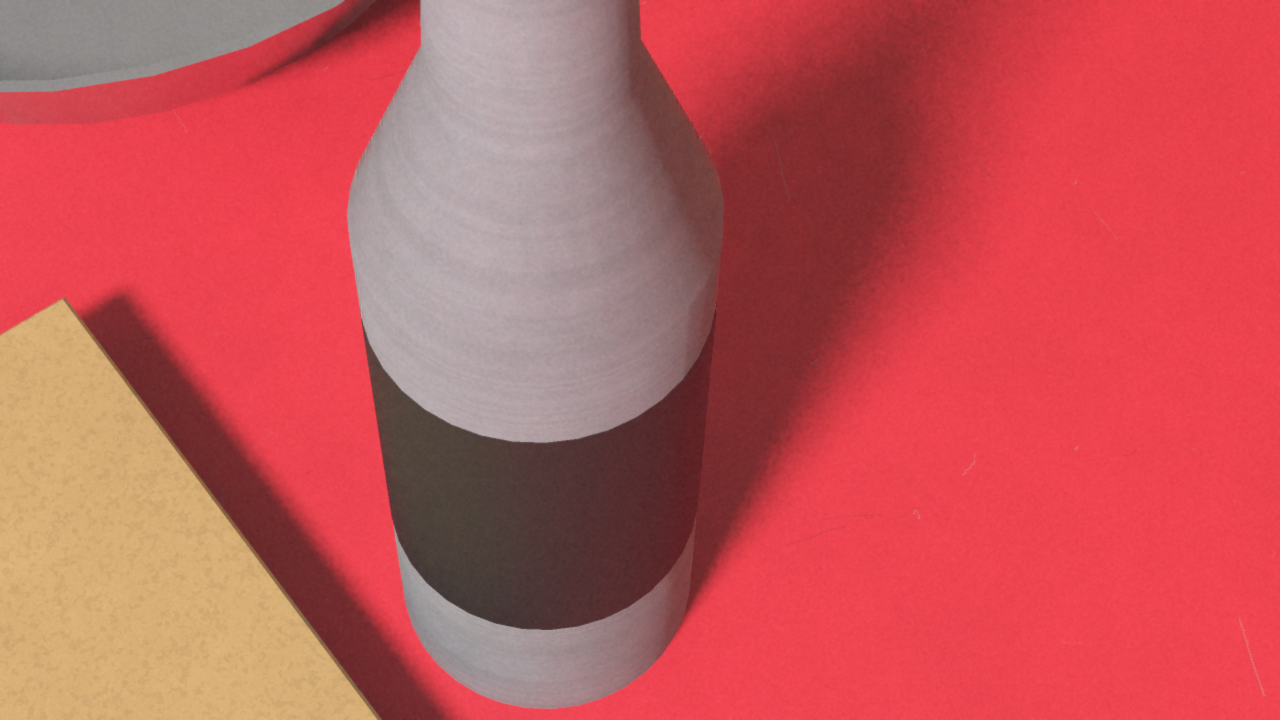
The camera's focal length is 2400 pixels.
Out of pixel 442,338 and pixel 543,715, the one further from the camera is pixel 543,715.
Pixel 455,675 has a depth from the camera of 48.8 cm.
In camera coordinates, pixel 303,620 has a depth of 47.3 cm.
